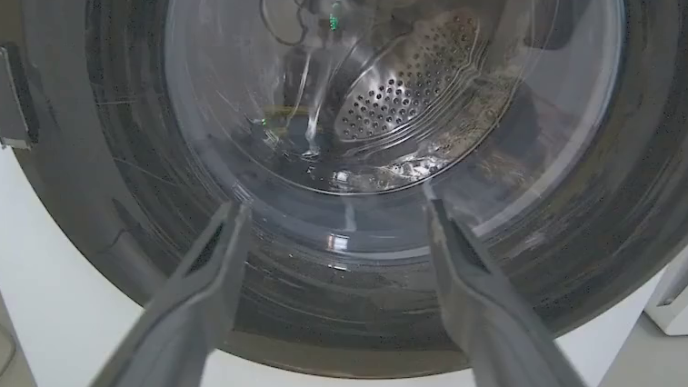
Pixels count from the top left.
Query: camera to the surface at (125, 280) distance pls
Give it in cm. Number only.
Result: 32.8
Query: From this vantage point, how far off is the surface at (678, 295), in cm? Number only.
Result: 74.7
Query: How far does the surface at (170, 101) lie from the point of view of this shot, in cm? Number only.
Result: 31.2
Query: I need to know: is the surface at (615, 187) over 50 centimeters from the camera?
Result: No.
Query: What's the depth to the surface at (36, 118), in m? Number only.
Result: 0.267
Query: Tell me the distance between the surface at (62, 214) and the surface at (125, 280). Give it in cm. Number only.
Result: 6.5
